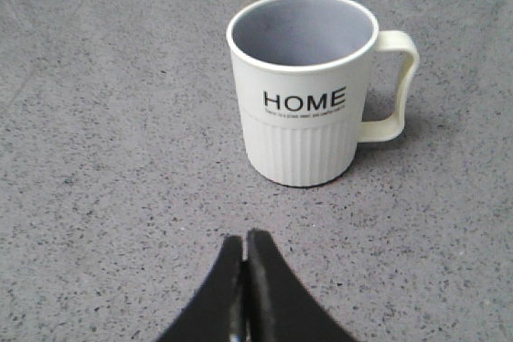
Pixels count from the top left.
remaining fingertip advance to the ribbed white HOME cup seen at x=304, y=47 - 0.209 m
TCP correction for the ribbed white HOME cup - right 0.036 m and up 0.027 m
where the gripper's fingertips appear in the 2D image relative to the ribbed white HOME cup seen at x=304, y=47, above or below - below
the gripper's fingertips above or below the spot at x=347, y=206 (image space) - below
